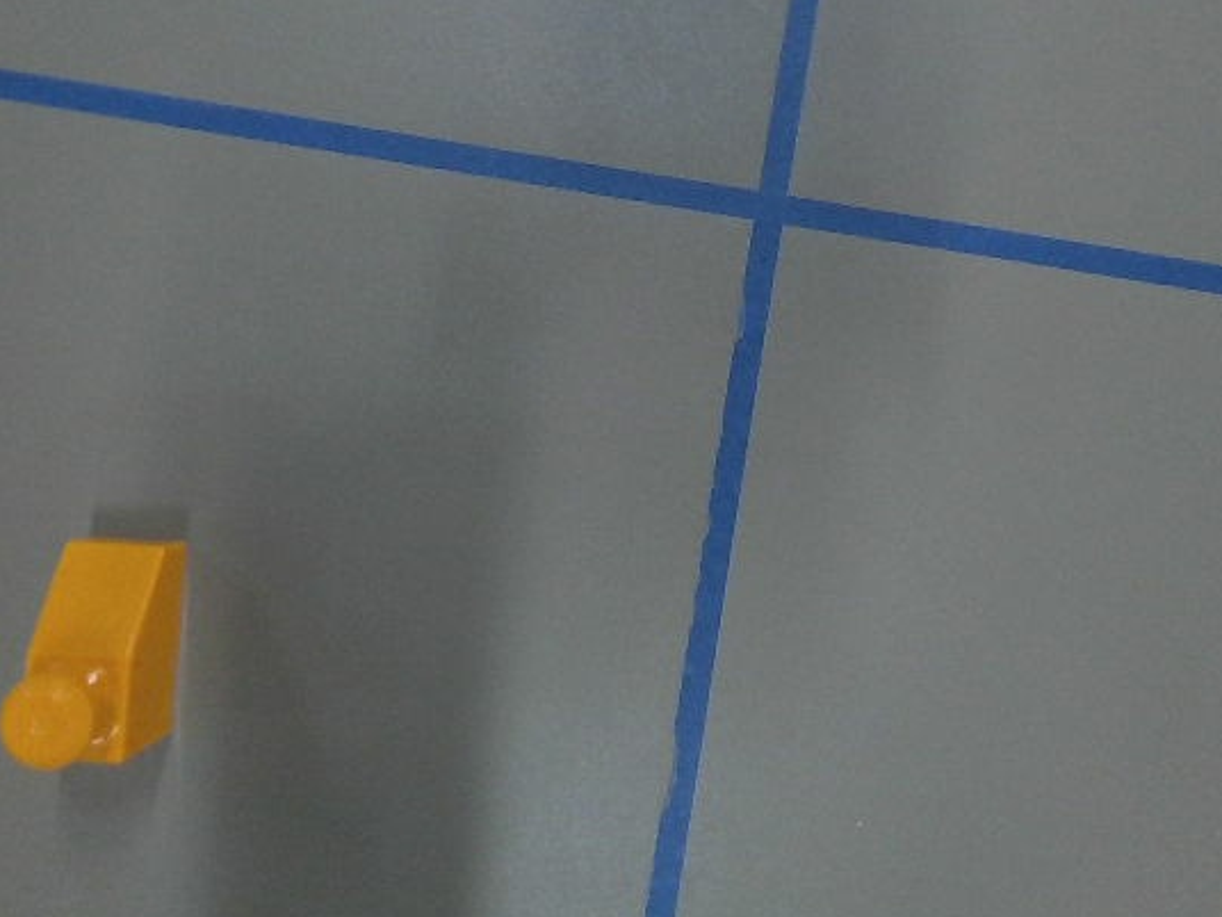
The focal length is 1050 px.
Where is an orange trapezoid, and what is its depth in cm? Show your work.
Pixel: (96, 655)
Edge pixels: (83, 762), (102, 539)
Span in the image = √((102 − 83)² + (762 − 539)²) = 224 px
Physical span ≈ 6.6 cm
Distance = focal length × physical span ÷ span in the image = 1050 × 6.6 ÷ 224 = 30.9 cm
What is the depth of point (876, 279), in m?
0.356
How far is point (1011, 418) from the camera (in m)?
0.355
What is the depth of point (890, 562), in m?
0.353
